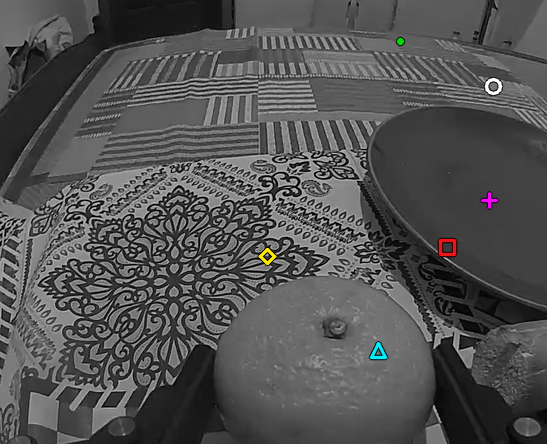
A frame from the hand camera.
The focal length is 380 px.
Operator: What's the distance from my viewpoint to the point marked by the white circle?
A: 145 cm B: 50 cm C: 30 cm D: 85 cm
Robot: D
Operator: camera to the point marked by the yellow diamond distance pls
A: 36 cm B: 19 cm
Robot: B
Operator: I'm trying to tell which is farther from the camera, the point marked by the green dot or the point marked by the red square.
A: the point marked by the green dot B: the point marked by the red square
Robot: A
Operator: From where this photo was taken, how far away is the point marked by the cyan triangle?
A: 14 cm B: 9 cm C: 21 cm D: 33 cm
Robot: B
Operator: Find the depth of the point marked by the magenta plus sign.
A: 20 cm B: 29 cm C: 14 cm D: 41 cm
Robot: A
